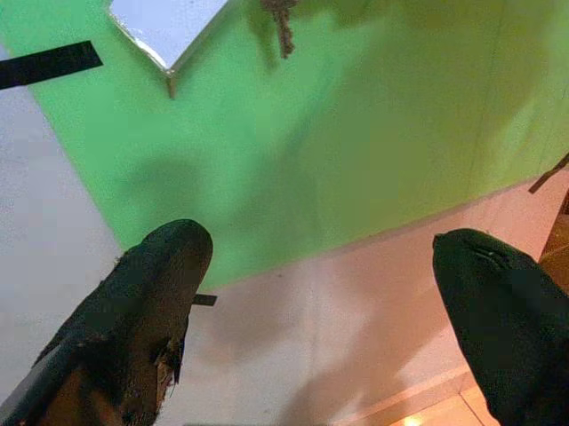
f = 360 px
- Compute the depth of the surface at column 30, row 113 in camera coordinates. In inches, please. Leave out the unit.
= 10.4
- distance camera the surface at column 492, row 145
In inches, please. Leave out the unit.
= 17.3
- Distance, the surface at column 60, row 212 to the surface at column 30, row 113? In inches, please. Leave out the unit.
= 3.5
